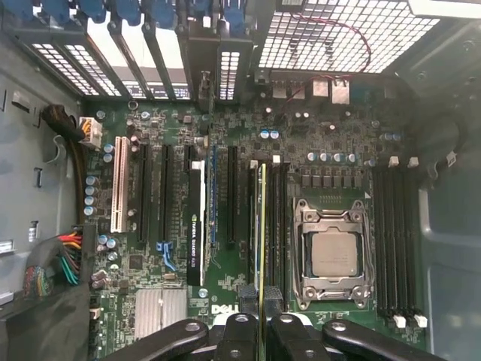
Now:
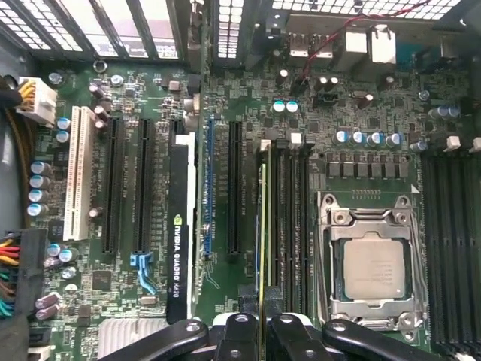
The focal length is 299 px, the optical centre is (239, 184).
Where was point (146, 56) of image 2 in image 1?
[167, 97]
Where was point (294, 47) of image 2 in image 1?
[276, 91]
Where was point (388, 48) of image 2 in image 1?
[343, 93]
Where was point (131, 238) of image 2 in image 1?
[157, 231]
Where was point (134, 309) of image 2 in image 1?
[159, 282]
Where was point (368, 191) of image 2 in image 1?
[332, 197]
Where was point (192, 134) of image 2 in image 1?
[203, 161]
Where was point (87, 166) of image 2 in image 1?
[125, 179]
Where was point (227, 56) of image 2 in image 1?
[226, 97]
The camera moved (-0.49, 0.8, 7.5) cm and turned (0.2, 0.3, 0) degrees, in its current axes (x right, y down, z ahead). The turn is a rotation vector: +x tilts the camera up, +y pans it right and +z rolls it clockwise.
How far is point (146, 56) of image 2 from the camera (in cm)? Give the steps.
Match in image 1: (167, 97)
Lens distortion: small
With the camera's turn undone = (167, 97) rotated by (-0.2, -0.3, 0) degrees = (165, 98)
Parallax in y = 98 - 56 = 42 px
Pixels from centre = 98 - 184 = -86 px
Depth = (focal length * move down - pixels from centre * move ahead) / parallax = (299 * 0.8 - (-86) * 7.5) / 42 = (239.2 - (-645)) / 42 = 884.2 / 42 = 21.1 cm
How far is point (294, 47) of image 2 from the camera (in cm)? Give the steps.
Match in image 1: (276, 91)
Lens distortion: small
With the camera's turn undone = (276, 91) rotated by (-0.2, -0.3, 0) degrees = (274, 92)
Parallax in y = 92 - 47 = 45 px
Pixels from centre = 92 - 184 = -92 px
Depth = (focal length * move down - pixels from centre * move ahead) / parallax = (299 * 0.8 - (-92) * 7.5) / 45 = (239.2 - (-690)) / 45 = 929.2 / 45 = 20.6 cm
